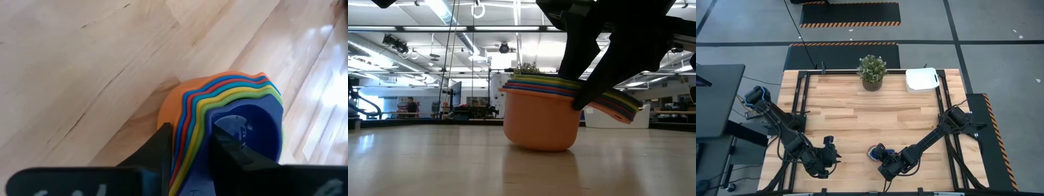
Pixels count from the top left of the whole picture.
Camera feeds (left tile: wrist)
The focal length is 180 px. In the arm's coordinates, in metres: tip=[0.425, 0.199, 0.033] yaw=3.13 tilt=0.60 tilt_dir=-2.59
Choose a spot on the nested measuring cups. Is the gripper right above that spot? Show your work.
Nested measuring cups: at (228, 125)
Where the gripper would land: (155, 118)
Gap right in the image: about 0.019 m
Gap up in the image: about 0.003 m
Image right, in the arm's axes = (cos(yaw), sin(yaw)) = (cos(3.13), sin(3.13)) = (-1.000, 0.012)
Image up, in the arm's axes = (-sin(yaw), cos(yaw)) = (-0.012, -1.000)
Move = gap right * image right + gap up * image up = 0.019 * (-1.000, 0.012) + 0.003 * (-0.012, -1.000) = (-0.019, -0.003) m
New position = tip + move = (0.425, 0.199) + (-0.019, -0.003) = (0.406, 0.196) m
Distance to move = sqrt((-0.019)^2 + (-0.003)^2) = 0.019 m
Lined up (within 0.02 m)? 0.019 < 0.02, so yes
